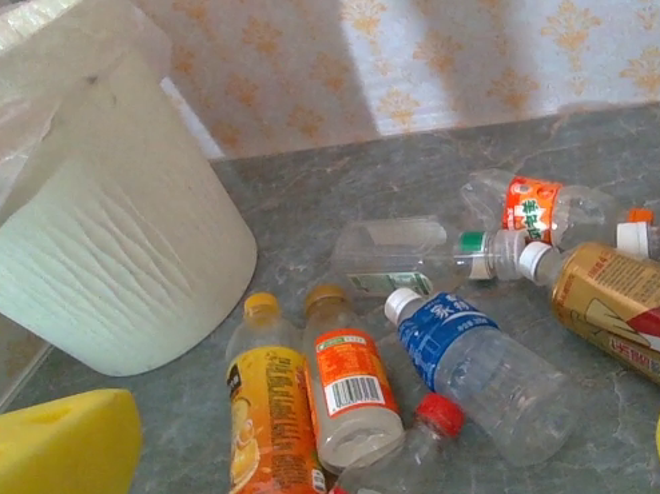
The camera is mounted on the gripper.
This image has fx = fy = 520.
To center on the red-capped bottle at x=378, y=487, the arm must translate left.
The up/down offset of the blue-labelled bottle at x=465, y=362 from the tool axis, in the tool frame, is 15.4cm down.
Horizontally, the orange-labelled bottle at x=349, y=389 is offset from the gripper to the left.
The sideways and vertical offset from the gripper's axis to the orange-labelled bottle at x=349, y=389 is 3.2cm left and 18.0cm down.
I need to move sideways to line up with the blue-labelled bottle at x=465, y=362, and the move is 4.3cm right.
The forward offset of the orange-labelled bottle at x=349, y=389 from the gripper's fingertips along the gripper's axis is 19.1cm.
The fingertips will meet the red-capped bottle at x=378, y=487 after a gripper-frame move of 1.1cm left, 20.4cm down and 13.6cm forward.
